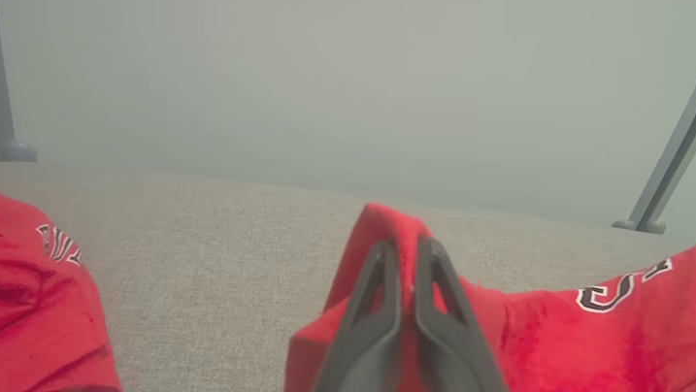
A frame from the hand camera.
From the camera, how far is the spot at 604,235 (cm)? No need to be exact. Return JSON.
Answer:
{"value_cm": 43}
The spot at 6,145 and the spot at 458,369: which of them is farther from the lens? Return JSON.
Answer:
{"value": "spot at 6,145"}
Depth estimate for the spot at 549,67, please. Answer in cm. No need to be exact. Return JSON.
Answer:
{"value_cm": 66}
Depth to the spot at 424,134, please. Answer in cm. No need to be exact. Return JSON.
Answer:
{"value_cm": 70}
